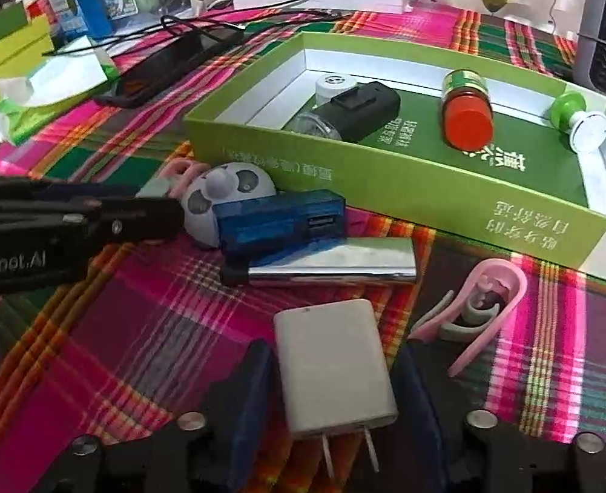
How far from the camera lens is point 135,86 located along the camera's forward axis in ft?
0.94

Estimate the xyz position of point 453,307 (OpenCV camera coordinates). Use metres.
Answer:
(0.051, 0.021, 0.118)

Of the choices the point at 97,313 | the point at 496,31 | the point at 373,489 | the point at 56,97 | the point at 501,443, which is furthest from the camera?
the point at 496,31

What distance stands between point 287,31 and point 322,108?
0.781ft

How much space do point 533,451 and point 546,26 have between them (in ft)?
1.92

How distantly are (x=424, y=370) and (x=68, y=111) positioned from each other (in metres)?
0.38

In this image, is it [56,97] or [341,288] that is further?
[56,97]

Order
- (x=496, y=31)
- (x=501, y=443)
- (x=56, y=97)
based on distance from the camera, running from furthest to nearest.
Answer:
(x=496, y=31) → (x=56, y=97) → (x=501, y=443)

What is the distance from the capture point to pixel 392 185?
15.1 centimetres

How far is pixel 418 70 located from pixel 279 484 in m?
0.26

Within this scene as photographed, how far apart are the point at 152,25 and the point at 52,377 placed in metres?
0.58

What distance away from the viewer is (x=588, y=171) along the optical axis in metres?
0.18

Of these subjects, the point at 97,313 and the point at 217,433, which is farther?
the point at 97,313

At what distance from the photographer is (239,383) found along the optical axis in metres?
0.09

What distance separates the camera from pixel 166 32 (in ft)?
1.43

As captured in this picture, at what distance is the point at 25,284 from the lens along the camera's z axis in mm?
80

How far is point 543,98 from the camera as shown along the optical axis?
20.7 cm

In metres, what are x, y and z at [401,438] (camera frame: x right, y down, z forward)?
(0.031, 0.062, 0.105)

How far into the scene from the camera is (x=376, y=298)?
141 mm

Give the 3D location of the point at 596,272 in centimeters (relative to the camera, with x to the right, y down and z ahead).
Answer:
(13.2, 1.1, 13.1)

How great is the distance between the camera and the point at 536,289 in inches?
5.31

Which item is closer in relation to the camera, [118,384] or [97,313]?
[118,384]

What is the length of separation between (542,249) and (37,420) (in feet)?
0.75
